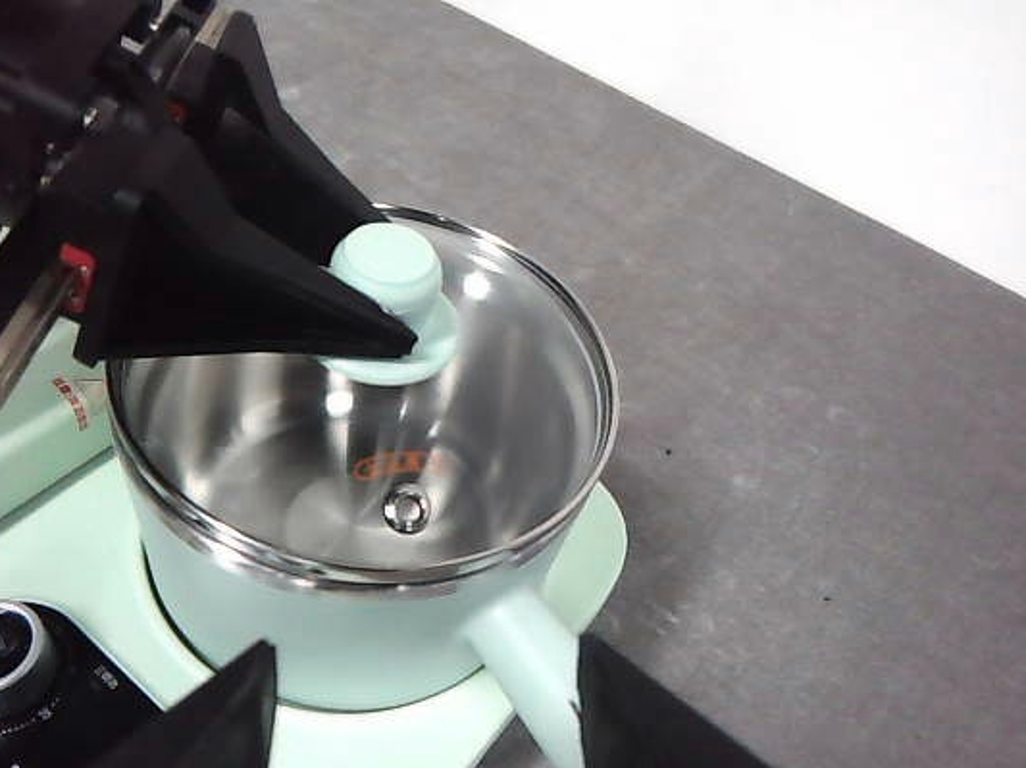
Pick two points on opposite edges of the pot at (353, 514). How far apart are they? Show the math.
Actual size: about 12.9 cm
Edges: (126, 470), (579, 508)
Apparent size = sqrt((579 - 126)^2 + (508 - 470)^2) = 455 px
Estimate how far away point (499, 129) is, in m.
0.633
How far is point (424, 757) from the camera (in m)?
0.290
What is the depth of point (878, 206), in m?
0.616
